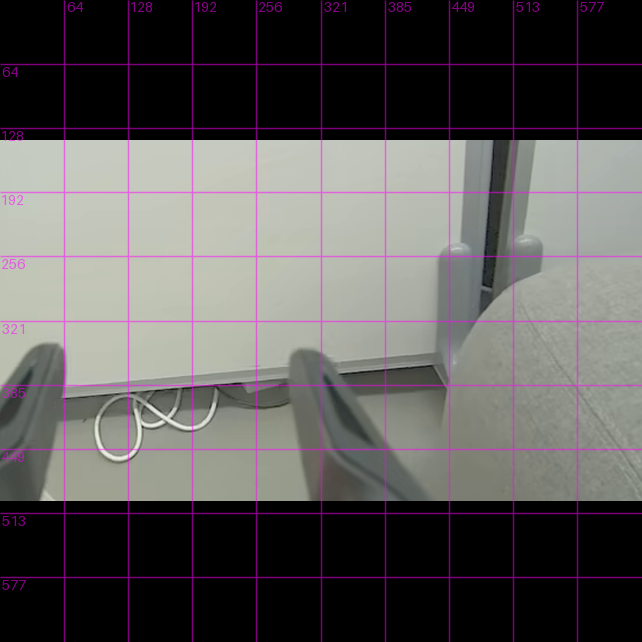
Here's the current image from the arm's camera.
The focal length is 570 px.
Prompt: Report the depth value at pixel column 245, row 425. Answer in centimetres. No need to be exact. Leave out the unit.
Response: 84

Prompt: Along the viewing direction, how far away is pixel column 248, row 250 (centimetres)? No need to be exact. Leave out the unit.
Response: 73

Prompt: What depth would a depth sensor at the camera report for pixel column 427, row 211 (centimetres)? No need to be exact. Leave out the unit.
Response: 74

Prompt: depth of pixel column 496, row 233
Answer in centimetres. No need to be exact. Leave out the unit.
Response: 78

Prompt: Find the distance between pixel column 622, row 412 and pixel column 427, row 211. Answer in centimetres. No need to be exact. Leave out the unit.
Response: 44

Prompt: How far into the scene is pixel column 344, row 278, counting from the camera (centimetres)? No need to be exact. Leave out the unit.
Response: 77

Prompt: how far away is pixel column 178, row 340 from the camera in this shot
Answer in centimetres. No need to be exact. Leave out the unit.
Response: 79

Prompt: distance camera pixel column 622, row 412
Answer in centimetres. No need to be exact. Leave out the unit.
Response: 33

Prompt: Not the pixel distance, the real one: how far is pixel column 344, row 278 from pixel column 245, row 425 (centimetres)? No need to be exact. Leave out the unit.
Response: 26

